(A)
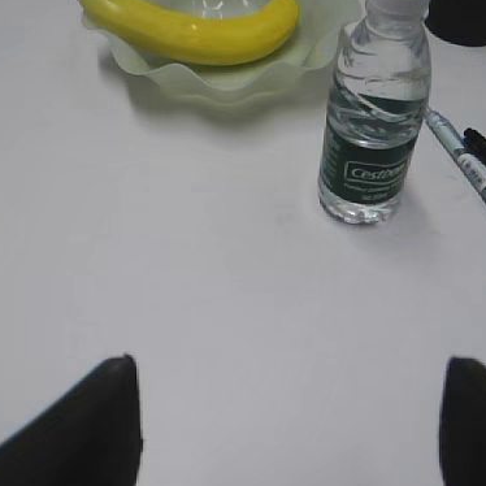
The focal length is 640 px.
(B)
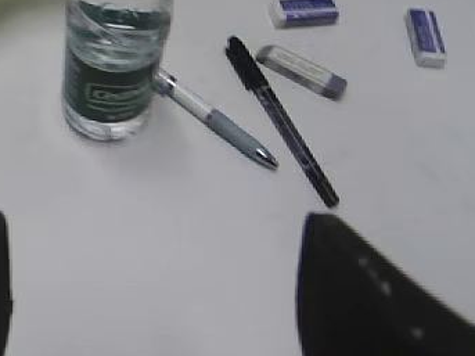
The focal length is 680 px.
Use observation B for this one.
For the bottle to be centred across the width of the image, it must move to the right.
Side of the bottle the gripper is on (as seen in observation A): left
